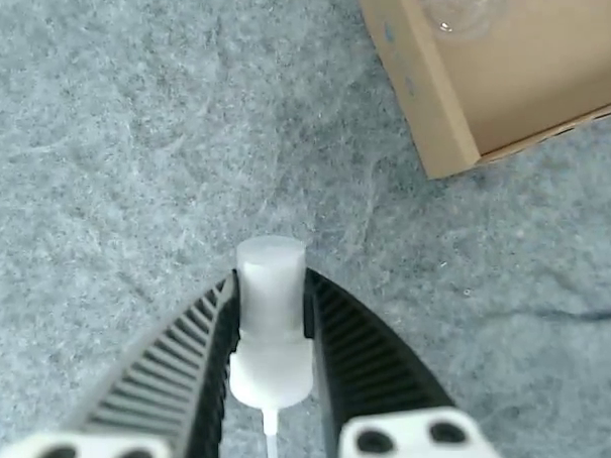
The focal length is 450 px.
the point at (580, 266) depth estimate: 22.8 centimeters
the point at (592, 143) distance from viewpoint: 22.8 centimeters
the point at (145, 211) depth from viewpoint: 24.0 centimeters
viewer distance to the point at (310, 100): 23.7 centimeters
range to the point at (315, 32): 23.8 centimeters
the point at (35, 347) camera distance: 24.5 centimeters
